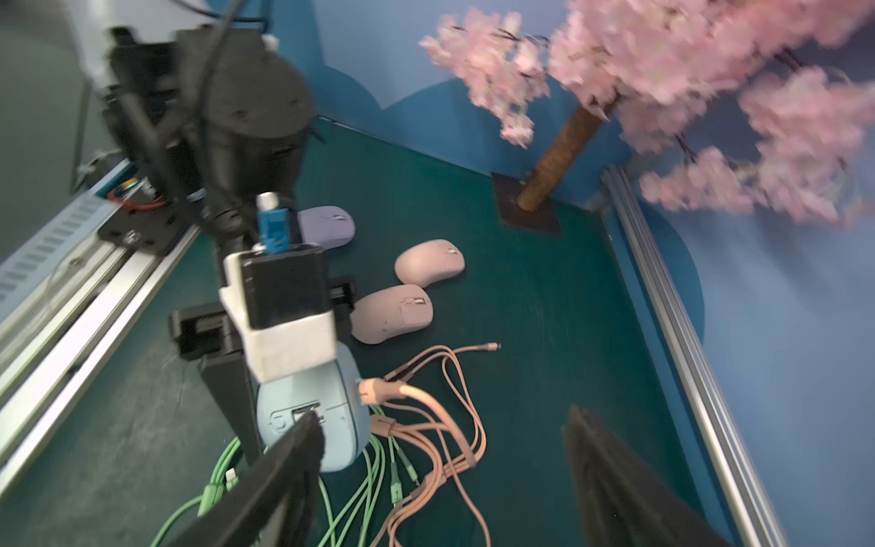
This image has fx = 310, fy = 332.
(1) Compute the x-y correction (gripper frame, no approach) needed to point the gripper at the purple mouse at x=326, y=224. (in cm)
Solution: left 16.4 cm, then down 7.0 cm
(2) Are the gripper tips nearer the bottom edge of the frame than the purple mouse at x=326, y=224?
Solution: yes
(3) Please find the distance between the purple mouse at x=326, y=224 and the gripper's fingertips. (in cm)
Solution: approximately 39.3 cm
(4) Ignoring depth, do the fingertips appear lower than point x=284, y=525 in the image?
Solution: no
